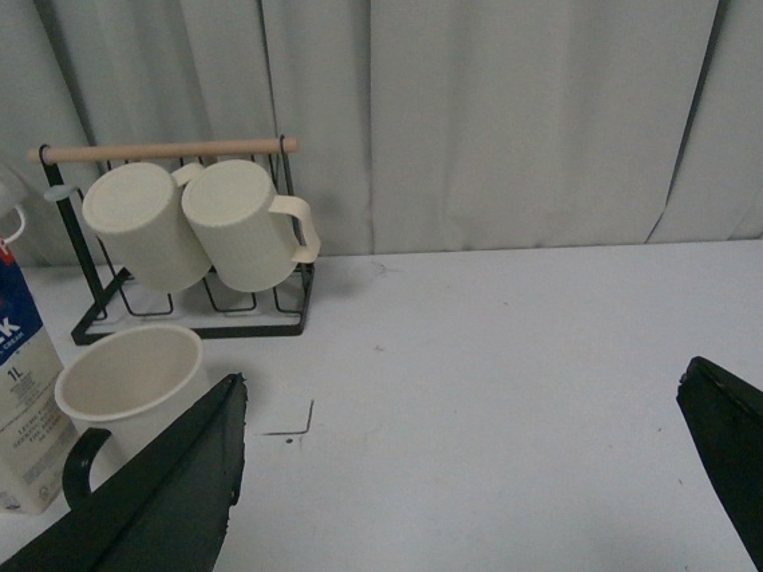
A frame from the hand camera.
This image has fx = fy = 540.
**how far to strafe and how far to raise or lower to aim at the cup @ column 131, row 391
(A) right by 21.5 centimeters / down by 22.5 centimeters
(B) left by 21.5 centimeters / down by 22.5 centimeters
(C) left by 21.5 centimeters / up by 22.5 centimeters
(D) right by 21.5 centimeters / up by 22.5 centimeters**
(B) left by 21.5 centimeters / down by 22.5 centimeters

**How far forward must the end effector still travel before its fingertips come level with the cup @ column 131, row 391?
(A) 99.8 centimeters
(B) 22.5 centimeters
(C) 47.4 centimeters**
(B) 22.5 centimeters

